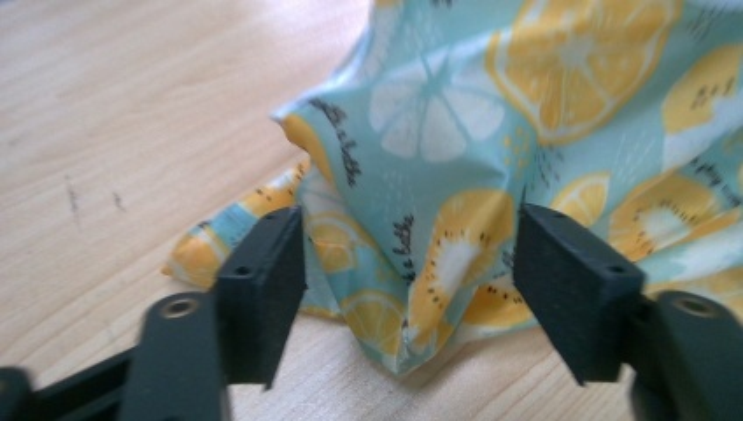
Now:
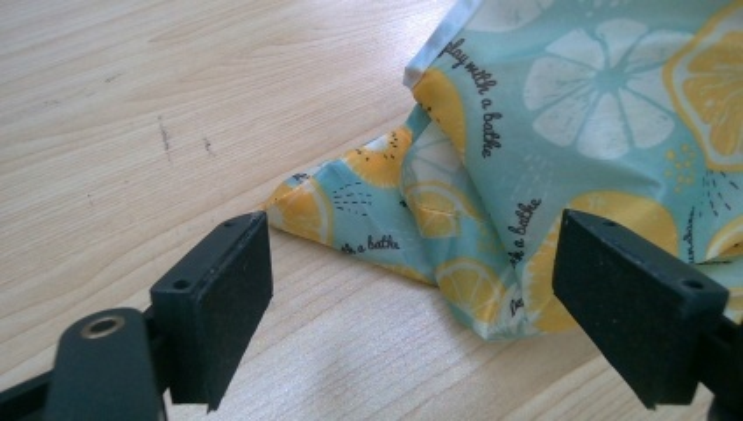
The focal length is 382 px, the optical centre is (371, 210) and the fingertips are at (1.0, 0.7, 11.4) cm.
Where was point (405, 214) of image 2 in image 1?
[311, 251]
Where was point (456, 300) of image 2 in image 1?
[362, 336]
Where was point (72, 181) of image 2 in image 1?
out of view
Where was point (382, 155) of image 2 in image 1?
[287, 191]
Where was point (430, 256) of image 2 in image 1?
[334, 293]
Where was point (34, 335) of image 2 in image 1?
out of view
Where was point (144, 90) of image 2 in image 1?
[51, 149]
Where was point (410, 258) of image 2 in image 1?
[322, 297]
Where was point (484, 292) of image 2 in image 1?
[390, 322]
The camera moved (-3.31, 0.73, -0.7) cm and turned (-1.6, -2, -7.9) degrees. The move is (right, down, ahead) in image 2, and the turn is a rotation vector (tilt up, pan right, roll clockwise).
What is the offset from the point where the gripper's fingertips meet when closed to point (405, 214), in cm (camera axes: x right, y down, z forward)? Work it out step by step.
In image 1: (311, 251)
Lens distortion: small
Without the rotation = (311, 251) rotated by (1.6, 2, 7.9) degrees = (320, 232)
Shift in x = 320 - 405 = -85 px
Pixels from centre = 320 - 371 = -51 px
Depth = (focal length * move right - pixels from centre * move ahead) / shift = (382 * (-3.31) - (-51) * (-0.7)) / (-85) = (-1264.42 - 35.7) / (-85) = -1300.12 / (-85) = 15.3 cm
Right of the camera = (x - centre x) * depth / focal length = (405 - 371) * 15.3 / 382 = 1.4 cm
Down from the camera = (y - centre y) * depth / focal length = (214 - 210) * 15.3 / 382 = 0.2 cm
From the fingertips = (right, down, depth) - fingertips = (1.4, 0.2, 15.3) - (1.0, 0.7, 11.4) = (0.4, -0.5, 3.9) cm
Would the fingertips close on that exact spot? no
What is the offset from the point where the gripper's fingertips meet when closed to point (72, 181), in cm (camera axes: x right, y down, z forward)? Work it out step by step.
In image 1: out of view, so can't triangulate
Depth by eye ~ 20.0 cm
Right of the camera ~ -15.9 cm
Down from the camera ~ -1.6 cm
From the fingertips = (right, down, depth) - fingertips = (-15.9, -1.6, 20.0) - (1.0, 0.7, 11.4) = (-16.9, -2.3, 8.6) cm
Would the fingertips close on that exact spot? no
